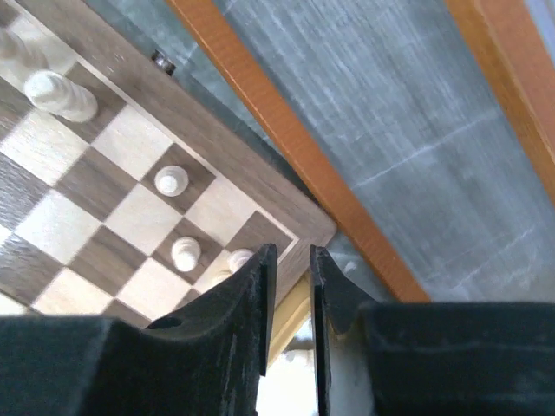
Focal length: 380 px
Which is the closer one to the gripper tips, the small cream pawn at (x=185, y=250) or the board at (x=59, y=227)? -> The small cream pawn.
